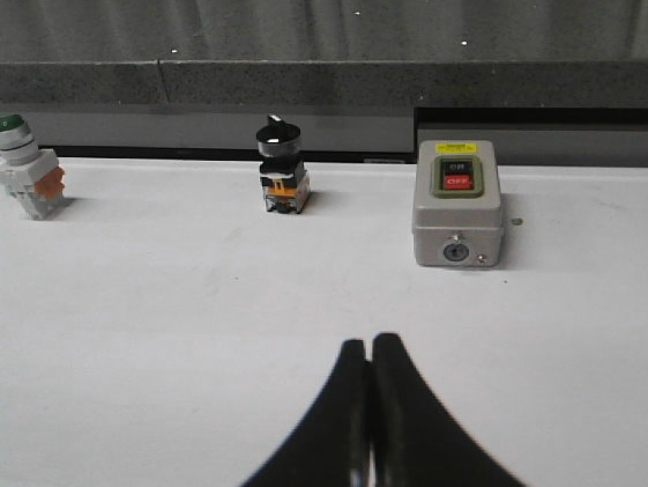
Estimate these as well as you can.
Let me know the depth of the switch box seen at <457, 208>. Roughly is fine. It's roughly 360 millimeters from the lens.
Before I do anything, I need to know how wide the switch box seen at <457, 208> is. Roughly is fine. Maybe 55 millimeters.
